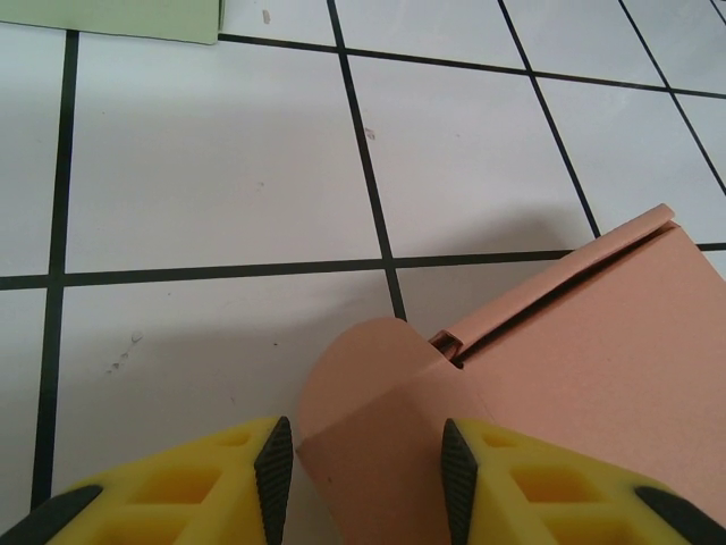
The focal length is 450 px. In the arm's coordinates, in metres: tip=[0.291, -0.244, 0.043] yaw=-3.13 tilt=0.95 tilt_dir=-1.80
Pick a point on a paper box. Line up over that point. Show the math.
Paper box: pixel (598, 358)
Going straight down, the gripper lands at: (366, 439)
Gap right in the picture ≈ 0.061 m
Gap up in the picture ≈ 0.021 m
Picture right, in the arm's axes = (cos(yaw), sin(yaw)) = (cos(-3.13), sin(-3.13)) = (-1.000, -0.012)
Picture up, in the arm's axes = (-sin(yaw), cos(yaw)) = (0.012, -1.000)
Move = gap right · picture right + gap up · picture up = 0.061 · (-1.000, -0.012) + 0.021 · (0.012, -1.000) = (-0.061, -0.022) m
New position = tip + move = (0.291, -0.244) + (-0.061, -0.022) = (0.230, -0.266) m
Distance to move = √((-0.061)² + (-0.022)²) = 0.065 m
Lined up already (within 0.02 m)? 0.065 ≥ 0.02, so no
